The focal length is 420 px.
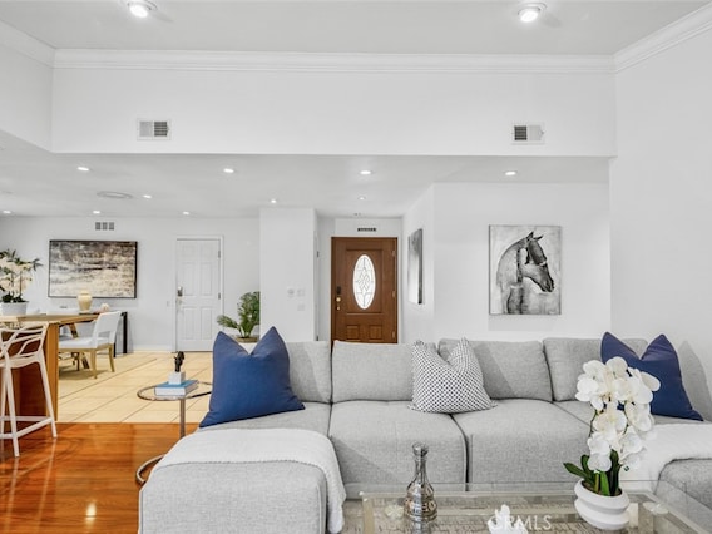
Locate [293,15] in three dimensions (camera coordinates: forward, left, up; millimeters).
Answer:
(2622, 384, 1553)

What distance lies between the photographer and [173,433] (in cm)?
345

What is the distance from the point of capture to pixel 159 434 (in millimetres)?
3409

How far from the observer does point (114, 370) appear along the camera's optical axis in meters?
5.73

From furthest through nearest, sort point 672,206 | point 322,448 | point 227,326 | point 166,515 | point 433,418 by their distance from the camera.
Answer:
point 227,326 > point 672,206 > point 433,418 > point 322,448 > point 166,515

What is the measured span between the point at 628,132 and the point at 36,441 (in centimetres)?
508

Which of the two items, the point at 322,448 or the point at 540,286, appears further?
the point at 540,286

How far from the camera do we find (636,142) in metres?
3.11

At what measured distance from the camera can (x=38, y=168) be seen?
379 cm

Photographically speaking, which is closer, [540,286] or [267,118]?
[267,118]

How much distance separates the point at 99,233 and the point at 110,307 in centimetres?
129

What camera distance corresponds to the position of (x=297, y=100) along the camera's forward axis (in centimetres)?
319

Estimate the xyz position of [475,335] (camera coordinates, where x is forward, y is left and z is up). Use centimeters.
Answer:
(428, -121, -69)

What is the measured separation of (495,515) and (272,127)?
2.84m

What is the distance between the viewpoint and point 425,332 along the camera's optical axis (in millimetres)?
4830

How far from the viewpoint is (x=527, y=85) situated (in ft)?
10.6

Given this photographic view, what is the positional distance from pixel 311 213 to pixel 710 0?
14.9 ft

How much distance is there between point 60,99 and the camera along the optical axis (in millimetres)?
3141

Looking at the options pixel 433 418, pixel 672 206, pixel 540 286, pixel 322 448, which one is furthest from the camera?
pixel 540 286

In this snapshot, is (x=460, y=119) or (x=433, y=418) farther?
(x=460, y=119)

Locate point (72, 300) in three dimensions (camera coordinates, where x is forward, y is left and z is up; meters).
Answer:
(7.20, 4.81, -0.56)

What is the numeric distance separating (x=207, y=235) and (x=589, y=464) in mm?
6908

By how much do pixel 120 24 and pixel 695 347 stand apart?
4.21 meters
